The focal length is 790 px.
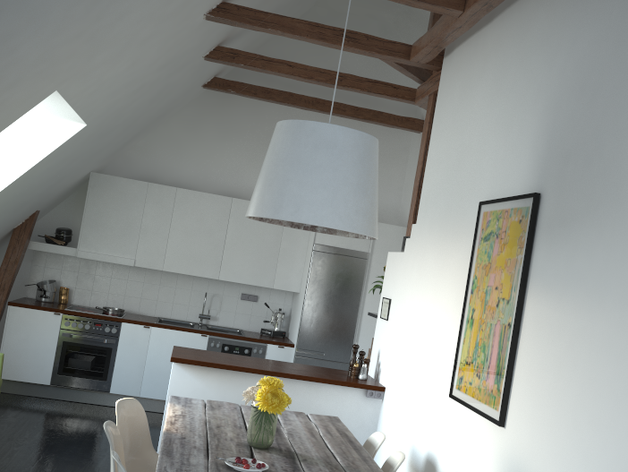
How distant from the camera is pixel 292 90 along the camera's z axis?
30.4 ft

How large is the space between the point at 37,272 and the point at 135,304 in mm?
1100

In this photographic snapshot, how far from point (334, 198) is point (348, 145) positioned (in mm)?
279

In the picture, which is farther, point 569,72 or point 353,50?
point 353,50

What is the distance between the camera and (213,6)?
238 inches

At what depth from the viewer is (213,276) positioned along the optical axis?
28.4 ft

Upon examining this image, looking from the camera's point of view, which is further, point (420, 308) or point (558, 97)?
point (420, 308)

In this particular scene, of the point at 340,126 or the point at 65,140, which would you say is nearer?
the point at 340,126

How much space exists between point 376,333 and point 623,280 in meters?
3.92

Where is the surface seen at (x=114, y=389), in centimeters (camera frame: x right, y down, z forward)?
(-204, 157, 820)

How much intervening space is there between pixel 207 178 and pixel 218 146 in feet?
1.28

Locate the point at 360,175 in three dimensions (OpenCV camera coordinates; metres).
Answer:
(0.23, -0.30, 3.92)

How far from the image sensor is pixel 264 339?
843 cm

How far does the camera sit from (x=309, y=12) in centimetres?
932

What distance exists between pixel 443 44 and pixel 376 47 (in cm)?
70

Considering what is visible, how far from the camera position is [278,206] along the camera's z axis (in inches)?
152

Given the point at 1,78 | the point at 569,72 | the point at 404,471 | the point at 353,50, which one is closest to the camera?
the point at 569,72

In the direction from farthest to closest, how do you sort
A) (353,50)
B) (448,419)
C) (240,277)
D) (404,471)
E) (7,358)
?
(240,277) → (7,358) → (353,50) → (404,471) → (448,419)

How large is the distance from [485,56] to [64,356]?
5255 mm

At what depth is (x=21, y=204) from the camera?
7.43 meters

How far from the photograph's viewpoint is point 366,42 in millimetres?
6224

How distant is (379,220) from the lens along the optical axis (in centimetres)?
940

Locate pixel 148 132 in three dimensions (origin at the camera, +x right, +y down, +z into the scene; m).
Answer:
(-1.82, -1.14, 8.85)
